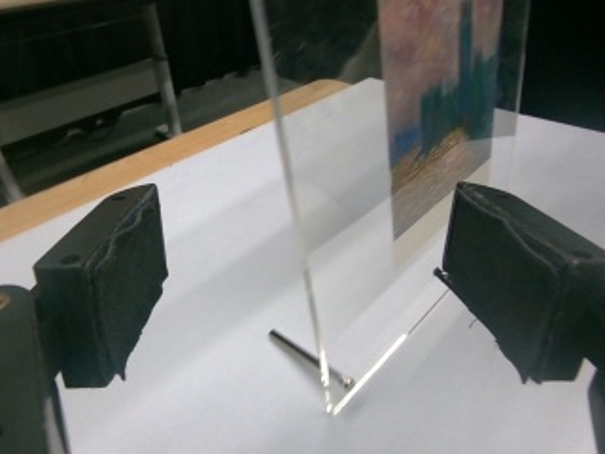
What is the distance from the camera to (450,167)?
0.877 feet

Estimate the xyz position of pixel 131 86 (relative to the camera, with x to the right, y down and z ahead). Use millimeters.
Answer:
(-766, -630, 1789)

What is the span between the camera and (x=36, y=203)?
1.489 feet

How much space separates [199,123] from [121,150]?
431mm

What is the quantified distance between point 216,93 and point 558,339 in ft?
8.977

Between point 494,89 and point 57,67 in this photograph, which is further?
point 57,67

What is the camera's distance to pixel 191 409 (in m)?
0.243

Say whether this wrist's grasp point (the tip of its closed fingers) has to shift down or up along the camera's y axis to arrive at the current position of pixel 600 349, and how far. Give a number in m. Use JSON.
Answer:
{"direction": "down", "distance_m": 0.026}

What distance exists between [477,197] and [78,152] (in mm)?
2256

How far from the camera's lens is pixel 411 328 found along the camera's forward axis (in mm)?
292

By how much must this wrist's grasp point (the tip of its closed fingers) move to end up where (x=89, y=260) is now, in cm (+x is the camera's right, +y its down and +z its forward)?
(-3.6, 1.0, -3.8)

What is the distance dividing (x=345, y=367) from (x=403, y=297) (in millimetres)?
78

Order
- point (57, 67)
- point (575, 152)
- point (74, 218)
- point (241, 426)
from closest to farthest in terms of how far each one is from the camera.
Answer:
point (241, 426)
point (74, 218)
point (575, 152)
point (57, 67)

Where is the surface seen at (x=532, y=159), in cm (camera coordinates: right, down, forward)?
(26.4, -7.7, 48.6)

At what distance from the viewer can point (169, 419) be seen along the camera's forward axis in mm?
238

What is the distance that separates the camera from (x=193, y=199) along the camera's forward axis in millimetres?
425

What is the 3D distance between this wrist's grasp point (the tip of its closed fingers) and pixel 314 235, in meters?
0.078

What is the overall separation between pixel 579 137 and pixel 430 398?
0.445 meters

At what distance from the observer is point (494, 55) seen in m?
0.265

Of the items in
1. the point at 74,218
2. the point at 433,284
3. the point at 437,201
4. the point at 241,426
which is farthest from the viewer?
the point at 74,218

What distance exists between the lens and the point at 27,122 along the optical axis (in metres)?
1.531

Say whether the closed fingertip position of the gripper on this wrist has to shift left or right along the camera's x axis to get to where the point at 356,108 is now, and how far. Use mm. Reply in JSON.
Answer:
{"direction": "right", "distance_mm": 25}

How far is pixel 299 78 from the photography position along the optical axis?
0.154 meters

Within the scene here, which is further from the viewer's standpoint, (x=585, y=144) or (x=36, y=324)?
(x=585, y=144)

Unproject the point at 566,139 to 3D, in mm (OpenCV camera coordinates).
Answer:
(327, -109, 525)

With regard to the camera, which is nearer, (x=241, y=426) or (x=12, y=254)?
(x=241, y=426)

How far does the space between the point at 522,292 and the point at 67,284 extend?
0.086m
